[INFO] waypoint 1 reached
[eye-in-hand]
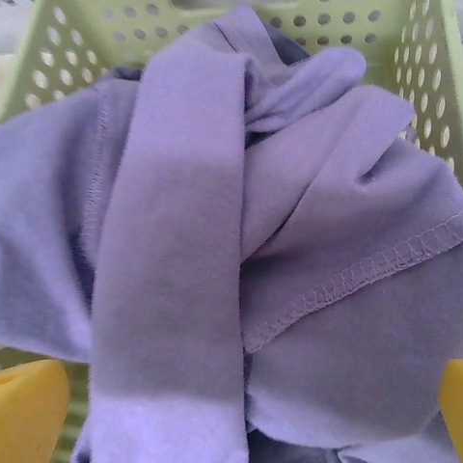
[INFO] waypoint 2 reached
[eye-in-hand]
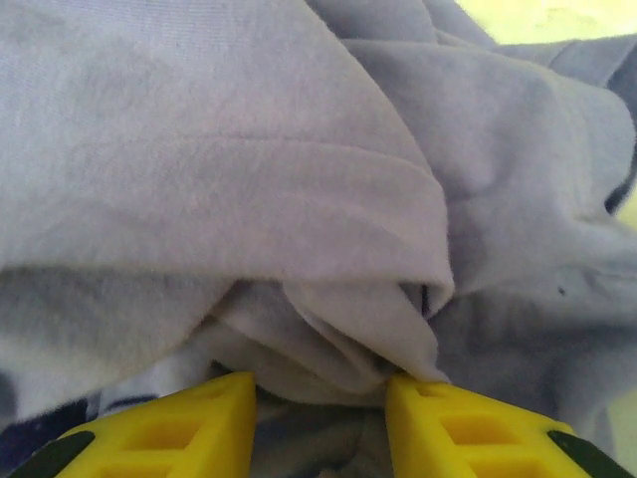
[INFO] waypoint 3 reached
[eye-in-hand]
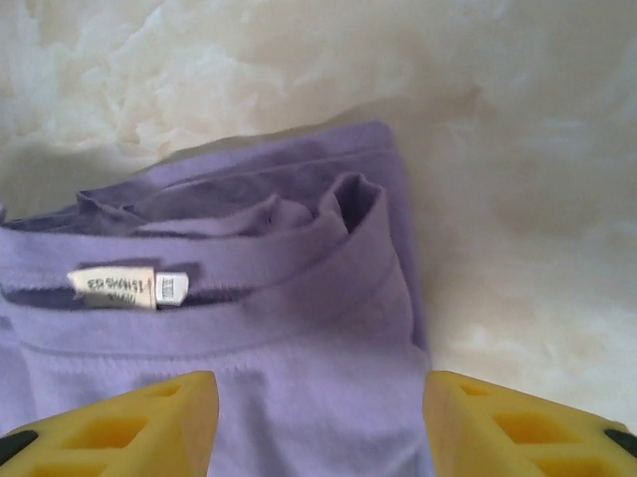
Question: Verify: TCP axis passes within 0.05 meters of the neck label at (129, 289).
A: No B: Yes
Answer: A

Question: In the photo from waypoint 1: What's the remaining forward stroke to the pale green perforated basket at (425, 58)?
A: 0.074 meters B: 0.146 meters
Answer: B

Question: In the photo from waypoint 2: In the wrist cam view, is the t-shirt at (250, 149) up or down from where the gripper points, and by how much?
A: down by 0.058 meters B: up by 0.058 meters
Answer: B

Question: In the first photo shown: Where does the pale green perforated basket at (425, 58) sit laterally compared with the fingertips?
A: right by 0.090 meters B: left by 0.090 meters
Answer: A

